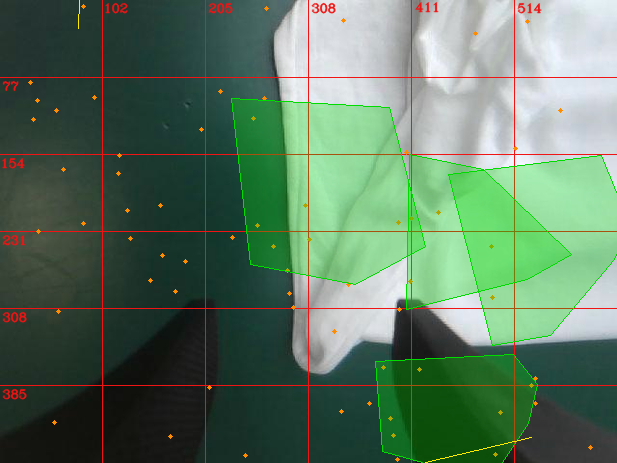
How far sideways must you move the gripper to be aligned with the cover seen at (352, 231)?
right: 0.9 inches
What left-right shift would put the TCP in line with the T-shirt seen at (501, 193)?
right: 3.8 inches
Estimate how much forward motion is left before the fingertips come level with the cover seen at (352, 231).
approximately 4.1 inches
